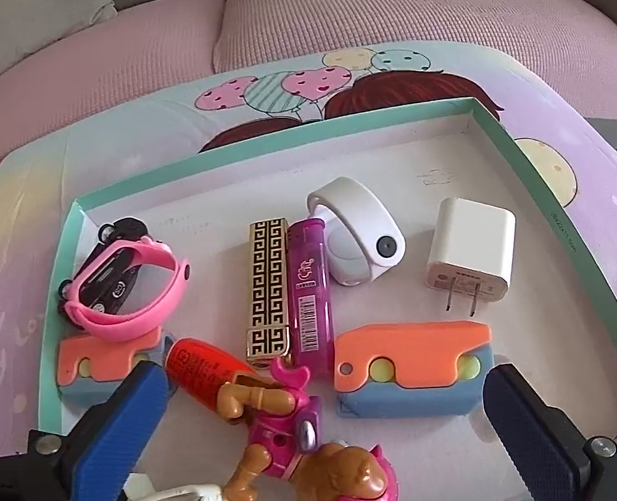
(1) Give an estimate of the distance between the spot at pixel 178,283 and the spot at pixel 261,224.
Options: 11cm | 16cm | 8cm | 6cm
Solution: 6cm
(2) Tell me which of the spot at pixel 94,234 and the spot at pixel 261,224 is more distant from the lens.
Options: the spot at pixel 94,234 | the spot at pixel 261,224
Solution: the spot at pixel 94,234
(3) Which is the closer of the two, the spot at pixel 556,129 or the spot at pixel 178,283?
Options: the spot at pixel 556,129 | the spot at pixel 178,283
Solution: the spot at pixel 178,283
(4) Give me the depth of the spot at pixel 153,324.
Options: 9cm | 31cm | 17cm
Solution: 17cm
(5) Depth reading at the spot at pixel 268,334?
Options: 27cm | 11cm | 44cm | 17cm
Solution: 17cm
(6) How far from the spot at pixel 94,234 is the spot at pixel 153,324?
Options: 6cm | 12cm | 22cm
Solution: 12cm
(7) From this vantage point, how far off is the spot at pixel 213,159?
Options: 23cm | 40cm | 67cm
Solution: 23cm
